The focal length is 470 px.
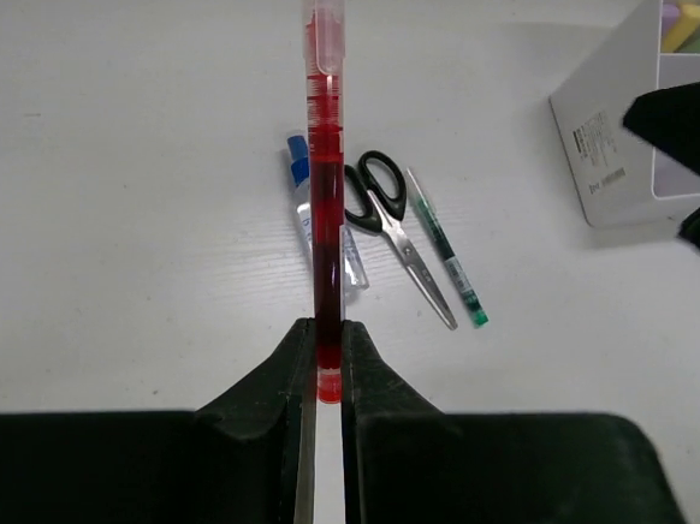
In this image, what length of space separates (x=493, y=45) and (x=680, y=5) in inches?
5.95

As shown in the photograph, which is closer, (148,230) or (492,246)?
(148,230)

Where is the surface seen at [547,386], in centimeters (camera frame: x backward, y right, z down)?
(-37.6, 16.0, 10.1)

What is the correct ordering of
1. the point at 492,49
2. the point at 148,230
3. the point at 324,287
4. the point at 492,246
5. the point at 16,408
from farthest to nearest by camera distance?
the point at 492,49 > the point at 492,246 > the point at 148,230 > the point at 16,408 > the point at 324,287

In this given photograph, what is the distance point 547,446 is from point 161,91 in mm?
394

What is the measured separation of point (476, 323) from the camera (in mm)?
375

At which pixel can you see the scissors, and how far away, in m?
(387, 219), 0.377 m

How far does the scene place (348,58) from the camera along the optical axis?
1.364ft

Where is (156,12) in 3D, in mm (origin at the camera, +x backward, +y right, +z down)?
(-382, -155, -200)

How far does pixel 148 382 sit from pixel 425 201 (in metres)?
0.25

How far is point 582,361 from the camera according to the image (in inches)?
15.36

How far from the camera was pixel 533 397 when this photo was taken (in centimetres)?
36.9

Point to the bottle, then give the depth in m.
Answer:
(300, 191), 0.352 m

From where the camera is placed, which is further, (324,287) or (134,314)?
(134,314)

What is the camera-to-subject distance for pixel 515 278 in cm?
39.6

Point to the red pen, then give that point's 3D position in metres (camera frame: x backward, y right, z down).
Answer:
(327, 200), at (-0.130, -0.006, -0.017)

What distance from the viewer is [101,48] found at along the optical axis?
1.186ft

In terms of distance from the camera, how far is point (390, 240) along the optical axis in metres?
0.38

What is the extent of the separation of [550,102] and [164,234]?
0.38m

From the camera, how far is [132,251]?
0.33 metres
